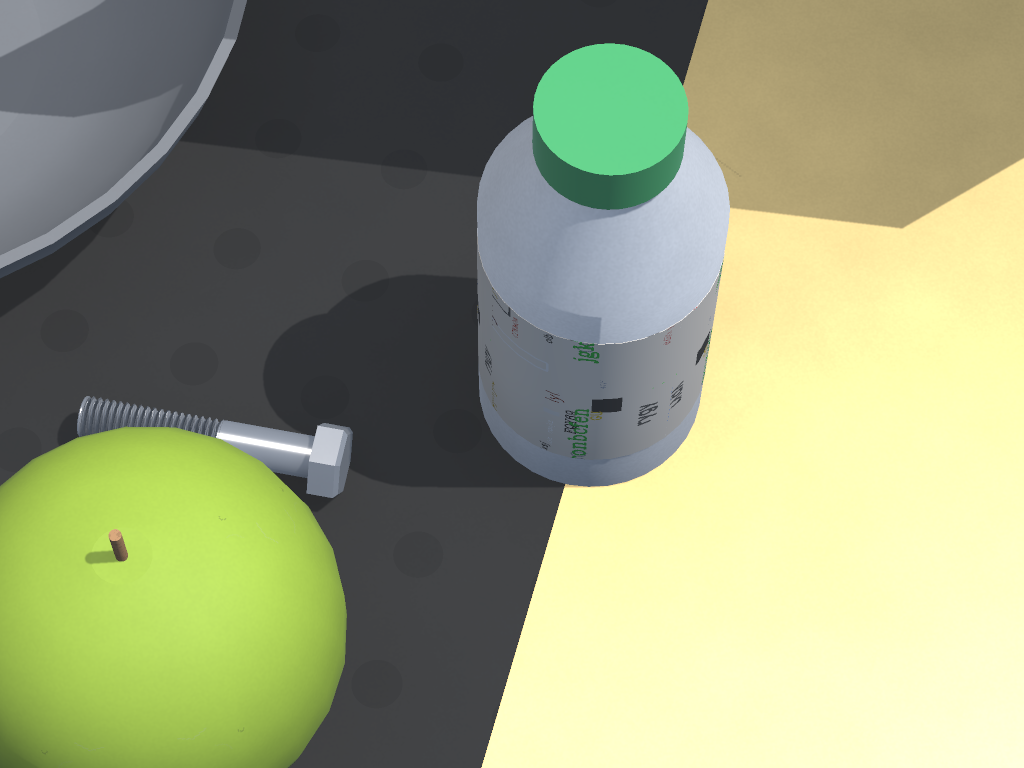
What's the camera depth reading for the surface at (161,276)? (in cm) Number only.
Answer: 62.3
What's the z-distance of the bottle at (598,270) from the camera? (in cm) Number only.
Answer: 51.8
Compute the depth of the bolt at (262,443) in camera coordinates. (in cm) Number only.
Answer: 59.0
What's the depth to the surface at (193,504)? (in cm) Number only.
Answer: 51.5
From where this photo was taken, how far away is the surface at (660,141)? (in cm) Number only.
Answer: 50.0
